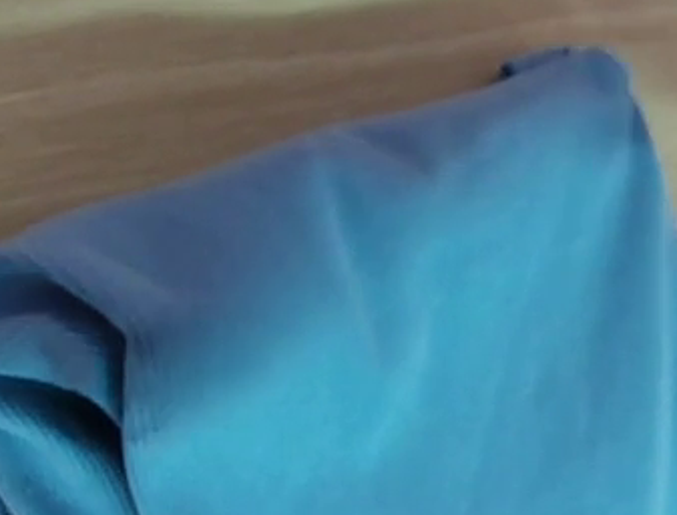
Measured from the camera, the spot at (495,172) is 19.2 cm away.
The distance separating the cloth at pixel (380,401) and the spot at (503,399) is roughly 3.8 cm.
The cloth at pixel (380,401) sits 16.9 cm from the camera.
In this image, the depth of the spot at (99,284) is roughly 13.8 cm.
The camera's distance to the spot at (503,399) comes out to 19.2 cm.
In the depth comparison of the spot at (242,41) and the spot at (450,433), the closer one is the spot at (450,433).
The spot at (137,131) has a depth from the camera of 19.5 cm.
